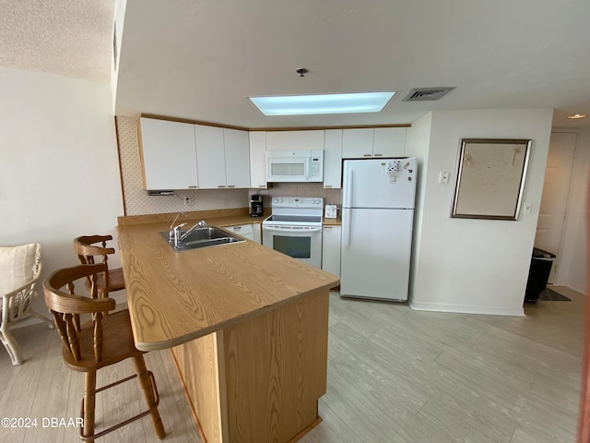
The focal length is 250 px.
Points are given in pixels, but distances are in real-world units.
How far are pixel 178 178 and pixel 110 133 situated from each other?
2.52ft

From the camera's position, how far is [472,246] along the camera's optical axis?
8.52ft

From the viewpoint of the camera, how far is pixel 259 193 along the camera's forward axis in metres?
3.70

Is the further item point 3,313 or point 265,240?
point 265,240

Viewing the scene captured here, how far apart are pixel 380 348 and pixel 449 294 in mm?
1157

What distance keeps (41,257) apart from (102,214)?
61 cm

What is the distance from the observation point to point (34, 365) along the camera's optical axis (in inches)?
75.0

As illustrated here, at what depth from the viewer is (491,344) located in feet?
7.12

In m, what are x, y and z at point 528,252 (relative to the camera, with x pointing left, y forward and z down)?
(-2.40, 2.53, 0.32)

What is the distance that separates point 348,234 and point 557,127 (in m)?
3.03

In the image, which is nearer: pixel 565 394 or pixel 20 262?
pixel 565 394

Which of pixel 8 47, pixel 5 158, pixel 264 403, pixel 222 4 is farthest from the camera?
pixel 5 158

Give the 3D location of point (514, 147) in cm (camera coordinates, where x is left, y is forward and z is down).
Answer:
(-213, 238, -72)

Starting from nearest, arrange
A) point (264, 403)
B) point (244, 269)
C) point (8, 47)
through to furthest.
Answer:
point (264, 403), point (244, 269), point (8, 47)

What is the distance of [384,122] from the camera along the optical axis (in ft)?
9.72

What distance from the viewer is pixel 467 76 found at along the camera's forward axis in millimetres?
1612

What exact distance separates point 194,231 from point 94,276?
3.44 ft

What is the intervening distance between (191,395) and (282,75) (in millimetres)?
2144

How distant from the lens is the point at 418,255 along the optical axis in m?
2.70

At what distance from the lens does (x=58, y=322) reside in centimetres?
111

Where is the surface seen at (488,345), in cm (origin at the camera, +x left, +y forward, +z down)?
(-169, 216, 109)

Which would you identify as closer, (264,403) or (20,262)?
(264,403)

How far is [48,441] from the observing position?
138cm
